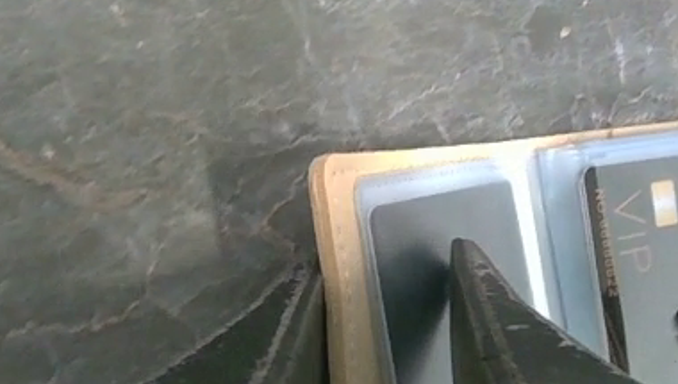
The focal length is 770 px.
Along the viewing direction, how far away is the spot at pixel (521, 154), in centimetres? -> 17.8 centimetres
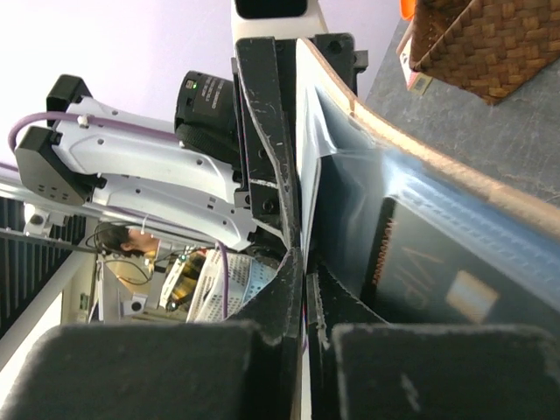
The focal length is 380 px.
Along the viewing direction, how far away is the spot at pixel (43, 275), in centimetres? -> 445.3 centimetres
